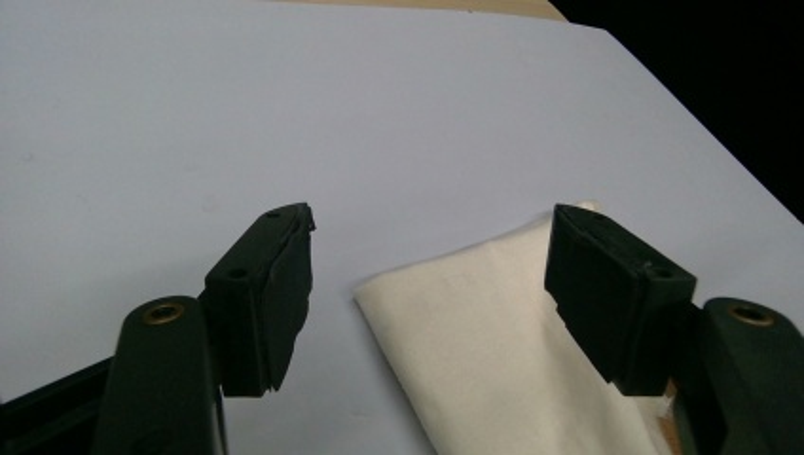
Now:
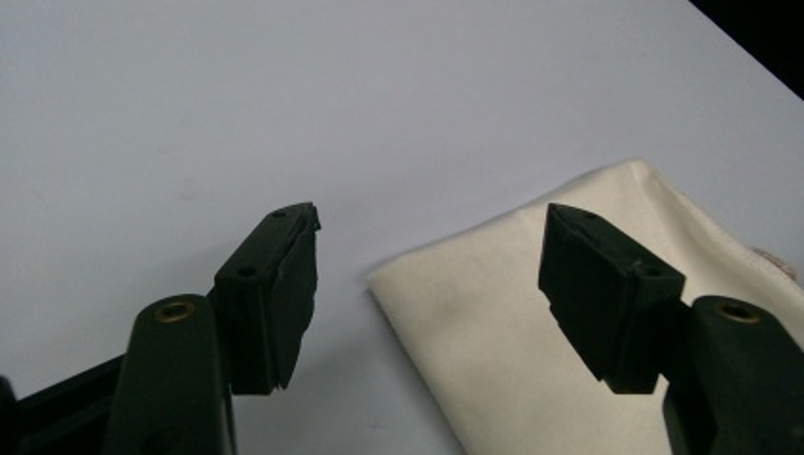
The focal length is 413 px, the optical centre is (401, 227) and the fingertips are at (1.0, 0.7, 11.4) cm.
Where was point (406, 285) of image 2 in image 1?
[385, 298]
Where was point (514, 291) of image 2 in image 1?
[476, 310]
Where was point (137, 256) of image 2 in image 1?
[159, 259]
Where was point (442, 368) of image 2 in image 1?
[415, 372]
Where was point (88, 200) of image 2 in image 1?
[120, 206]
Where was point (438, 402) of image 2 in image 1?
[411, 401]
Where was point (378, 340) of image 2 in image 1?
[361, 345]
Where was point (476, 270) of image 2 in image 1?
[444, 290]
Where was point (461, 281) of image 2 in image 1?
[432, 298]
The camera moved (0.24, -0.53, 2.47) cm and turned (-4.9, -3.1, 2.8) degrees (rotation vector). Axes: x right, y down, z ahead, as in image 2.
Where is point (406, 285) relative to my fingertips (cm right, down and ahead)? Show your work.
Match in image 1: (385, 298)
Lens distortion: small
Corrected for the turn = (385, 298) rotated by (4.9, 3.1, -2.8) degrees = (410, 262)
Shift in y = 262 − 285 = -23 px
Pixels from centre = 262 − 227 = 35 px
Depth = (focal length × move down − pixels from centre × move ahead) ÷ shift = (413 × (-0.53) − 35 × 2.47) ÷ (-23) = (-218.89 − 86.45) ÷ (-23) = -305.34 ÷ (-23) = 13.3 cm
Right of the camera = (x − centre x) × depth ÷ focal length = (406 − 401) × 13.3 ÷ 413 = 0.2 cm
Down from the camera = (y − centre y) × depth ÷ focal length = (285 − 227) × 13.3 ÷ 413 = 1.9 cm
Offset = (right, down, depth) − fingertips = (0.2, 1.9, 13.3) − (1.0, 0.7, 11.4) = (-0.8, 1.2, 1.9) cm
Would the fingertips close on that exact spot? no
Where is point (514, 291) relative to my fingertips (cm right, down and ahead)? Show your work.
Match in image 1: (476, 310)
Lens distortion: small
Corrected for the turn = (476, 310) rotated by (4.9, 3.1, -2.8) degrees = (501, 270)
Shift in y = 270 − 291 = -21 px
Pixels from centre = 270 − 227 = 43 px
Depth = (focal length × move down − pixels from centre × move ahead) ÷ shift = (413 × (-0.53) − 43 × 2.47) ÷ (-21) = (-218.89 − 106.21) ÷ (-21) = -325.1 ÷ (-21) = 15.5 cm
Right of the camera = (x − centre x) × depth ÷ focal length = (514 − 401) × 15.5 ÷ 413 = 4.2 cm
Down from the camera = (y − centre y) × depth ÷ focal length = (291 − 227) × 15.5 ÷ 413 = 2.4 cm
Offset = (right, down, depth) − fingertips = (4.2, 2.4, 15.5) − (1.0, 0.7, 11.4) = (3.2, 1.7, 4.1) cm
Would the fingertips close on that exact spot? no
